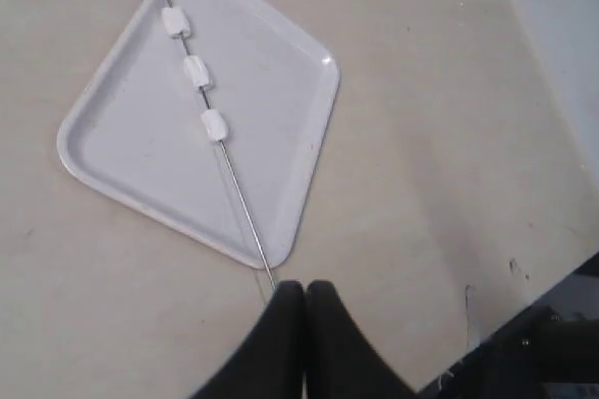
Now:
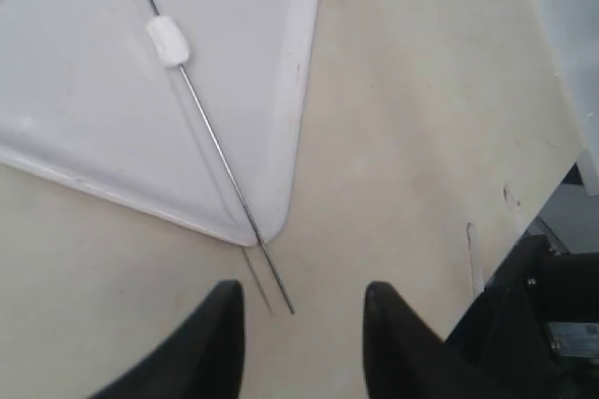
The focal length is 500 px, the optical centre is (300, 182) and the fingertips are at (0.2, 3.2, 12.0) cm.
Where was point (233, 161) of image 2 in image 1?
[252, 207]
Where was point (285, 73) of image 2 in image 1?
[301, 150]
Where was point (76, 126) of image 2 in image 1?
[149, 175]
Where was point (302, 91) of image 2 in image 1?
[313, 163]
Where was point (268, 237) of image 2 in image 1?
[272, 264]
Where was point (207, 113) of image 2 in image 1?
[236, 173]
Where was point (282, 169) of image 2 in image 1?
[290, 217]
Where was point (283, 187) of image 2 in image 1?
[289, 230]
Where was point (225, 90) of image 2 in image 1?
[252, 158]
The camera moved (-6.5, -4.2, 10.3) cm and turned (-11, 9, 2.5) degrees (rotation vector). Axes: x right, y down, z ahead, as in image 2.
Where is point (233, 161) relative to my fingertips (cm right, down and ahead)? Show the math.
Same point in image 1: (252, 207)
Lens distortion: small
Without the rotation = (252, 207) rotated by (11, -9, -2.5) degrees = (169, 114)
Shift in x = 169 - 233 = -64 px
Pixels from centre = 169 - 300 = -131 px
Depth = (focal length * move right - pixels from centre * move ahead) / shift = (500 * (-6.5) - (-131) * 10.3) / (-64) = (-3250 - (-1349.3)) / (-64) = -1900.7 / (-64) = 29.7 cm
Right of the camera = (x - centre x) * depth / focal length = (233 - 300) * 29.7 / 500 = -4.0 cm
Down from the camera = (y - centre y) * depth / focal length = (161 - 182) * 29.7 / 500 = -1.2 cm
From the fingertips = (right, down, depth) - fingertips = (-4.0, -1.2, 29.7) - (0.2, 3.2, 12.0) = (-4.2, -4.4, 17.7) cm
Between the fingers? no
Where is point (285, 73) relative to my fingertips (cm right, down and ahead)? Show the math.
Same point in image 1: (301, 150)
Lens distortion: small
Without the rotation = (301, 150) rotated by (11, -9, -2.5) degrees = (217, 52)
Shift in x = 217 - 285 = -68 px
Pixels from centre = 217 - 300 = -83 px
Depth = (focal length * move right - pixels from centre * move ahead) / shift = (500 * (-6.5) - (-83) * 10.3) / (-68) = (-3250 - (-854.9)) / (-68) = -2395.1 / (-68) = 35.2 cm
Right of the camera = (x - centre x) * depth / focal length = (285 - 300) * 35.2 / 500 = -1.1 cm
Down from the camera = (y - centre y) * depth / focal length = (73 - 182) * 35.2 / 500 = -7.7 cm
From the fingertips = (right, down, depth) - fingertips = (-1.1, -7.7, 35.2) - (0.2, 3.2, 12.0) = (-1.3, -10.9, 23.2) cm
Between the fingers? no
